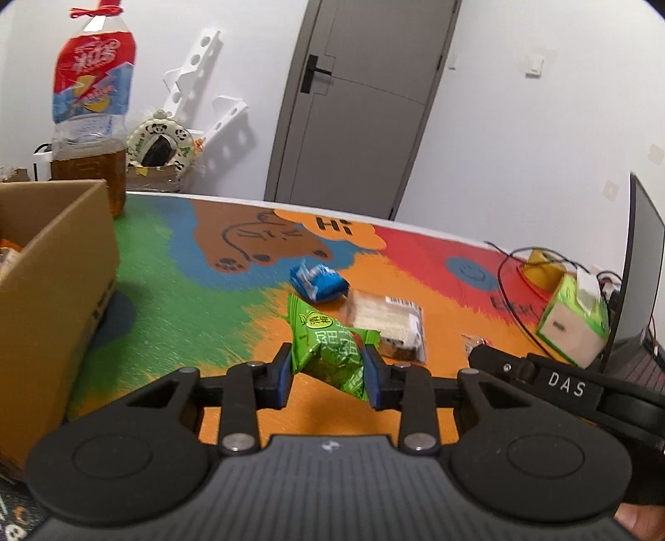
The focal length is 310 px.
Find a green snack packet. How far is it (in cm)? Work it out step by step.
Position in the image: (328, 346)
Endpoints: (316, 378), (339, 321)
Apparent span = √((339 − 316)² + (378 − 321)²) = 61 px
Physical span ≈ 3.0 cm
Depth = focal length × physical span ÷ apparent span = 310 × 3.0 ÷ 61 = 15.2 cm
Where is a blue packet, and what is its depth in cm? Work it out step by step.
Position in the image: (320, 283)
Endpoints: (291, 283), (349, 284)
Apparent span = √((349 − 291)² + (284 − 283)²) = 58 px
Physical span ≈ 5.4 cm
Depth = focal length × physical span ÷ apparent span = 310 × 5.4 ÷ 58 = 28.9 cm
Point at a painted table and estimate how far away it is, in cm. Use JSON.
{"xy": [175, 291], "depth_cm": 25.0}
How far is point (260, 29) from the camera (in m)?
1.232
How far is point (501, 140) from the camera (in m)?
1.048
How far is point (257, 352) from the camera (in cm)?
22.1
